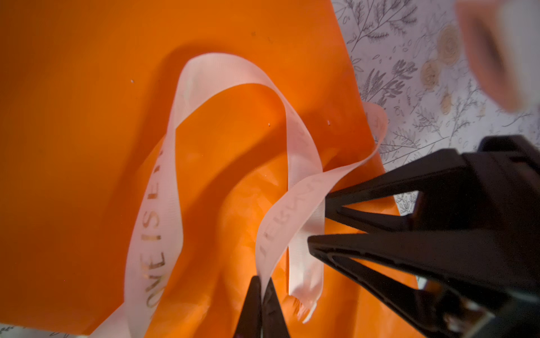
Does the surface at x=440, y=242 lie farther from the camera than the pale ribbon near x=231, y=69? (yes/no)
no
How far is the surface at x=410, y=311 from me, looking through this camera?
9.5 centimeters
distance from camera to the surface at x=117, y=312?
9.4 centimeters
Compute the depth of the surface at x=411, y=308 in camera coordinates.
9.6 centimeters
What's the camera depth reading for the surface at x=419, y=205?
11.1 centimeters
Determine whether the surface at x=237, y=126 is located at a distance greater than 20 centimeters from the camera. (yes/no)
no
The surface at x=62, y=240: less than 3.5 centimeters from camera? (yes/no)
no
